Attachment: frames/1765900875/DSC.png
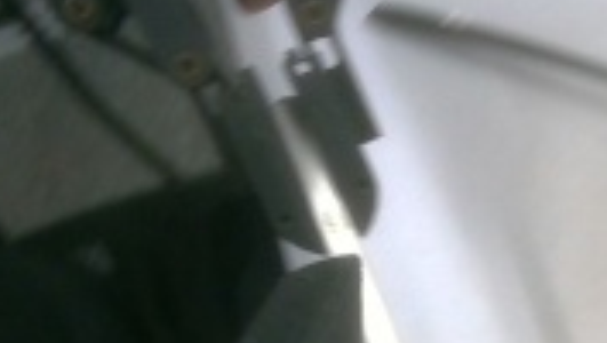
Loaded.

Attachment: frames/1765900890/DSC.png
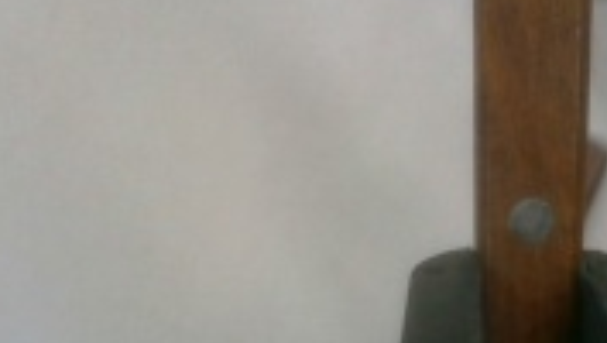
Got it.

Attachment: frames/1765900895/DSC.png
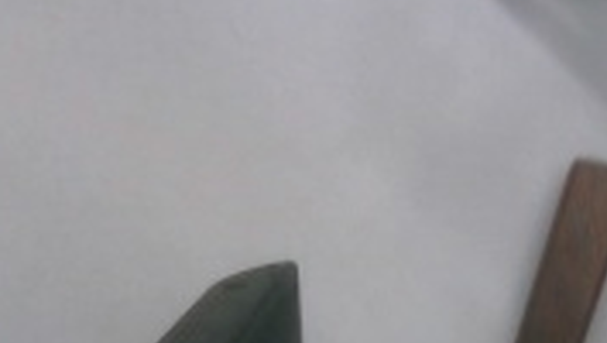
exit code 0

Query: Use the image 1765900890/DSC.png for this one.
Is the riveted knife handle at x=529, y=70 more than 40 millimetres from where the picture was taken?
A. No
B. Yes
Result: B
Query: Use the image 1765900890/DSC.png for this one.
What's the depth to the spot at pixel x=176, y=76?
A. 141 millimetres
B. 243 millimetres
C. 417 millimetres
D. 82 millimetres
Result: B
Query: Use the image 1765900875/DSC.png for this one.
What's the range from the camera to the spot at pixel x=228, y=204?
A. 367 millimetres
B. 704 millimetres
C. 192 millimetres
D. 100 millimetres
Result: A
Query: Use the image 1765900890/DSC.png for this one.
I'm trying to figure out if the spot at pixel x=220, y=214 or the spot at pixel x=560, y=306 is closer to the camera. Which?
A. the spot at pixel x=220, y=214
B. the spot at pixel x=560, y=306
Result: B
